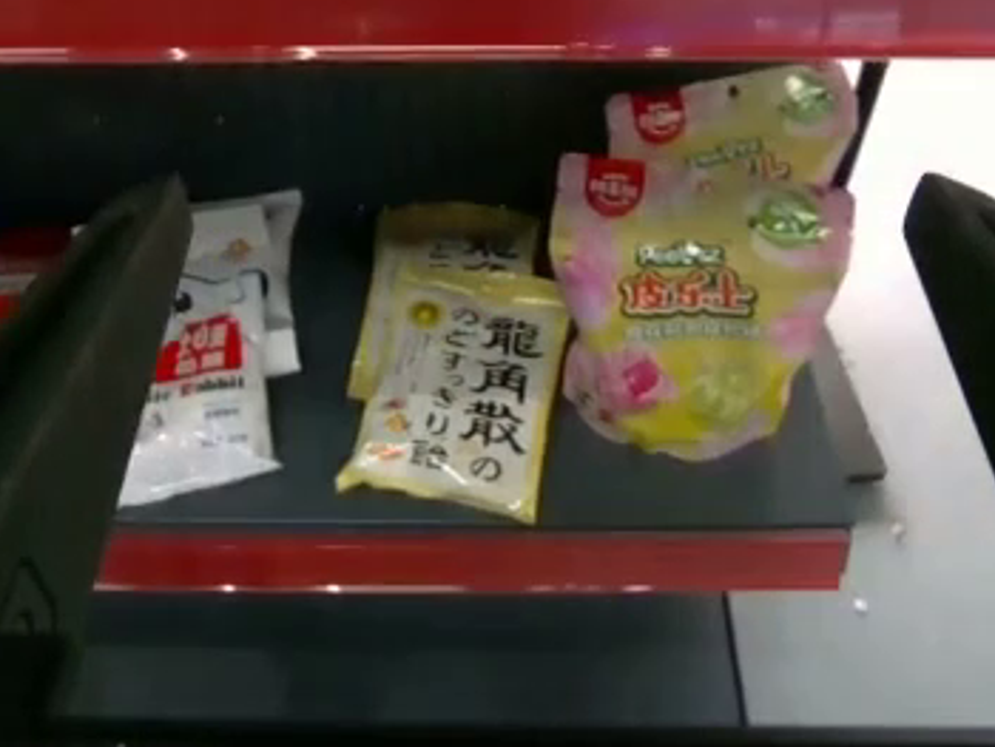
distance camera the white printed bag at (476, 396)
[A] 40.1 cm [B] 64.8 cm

[B]

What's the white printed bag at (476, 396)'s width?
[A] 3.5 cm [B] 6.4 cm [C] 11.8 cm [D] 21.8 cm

[C]

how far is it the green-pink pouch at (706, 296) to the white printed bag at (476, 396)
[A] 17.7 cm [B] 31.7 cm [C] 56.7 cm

[A]

